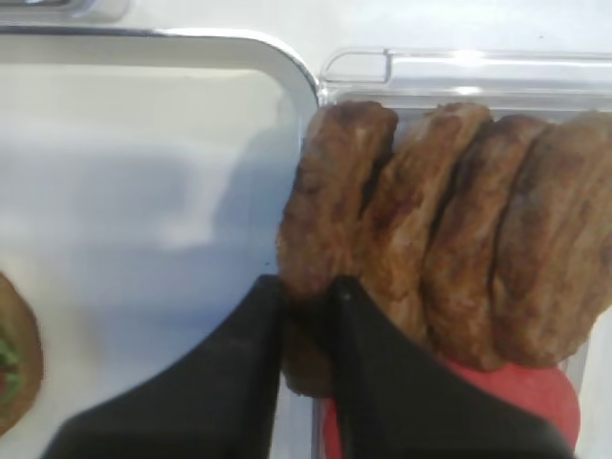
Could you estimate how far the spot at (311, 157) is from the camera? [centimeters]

11.5 cm

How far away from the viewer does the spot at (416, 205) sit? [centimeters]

13.6 cm

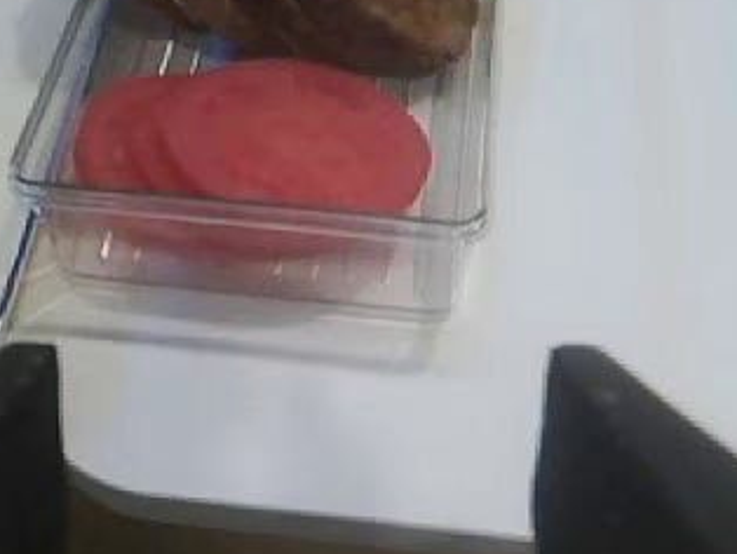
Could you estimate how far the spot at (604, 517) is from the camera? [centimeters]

10.5 cm

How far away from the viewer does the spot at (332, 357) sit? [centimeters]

33.3 cm

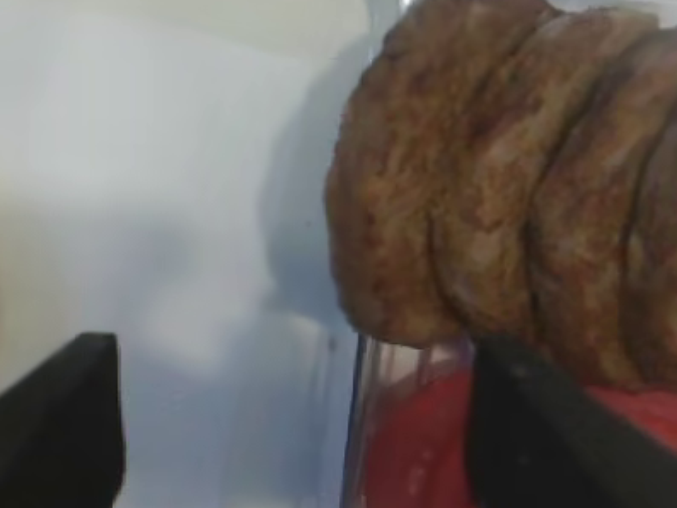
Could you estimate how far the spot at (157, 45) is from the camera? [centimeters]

25.2 cm

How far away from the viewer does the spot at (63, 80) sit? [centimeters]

25.6 cm

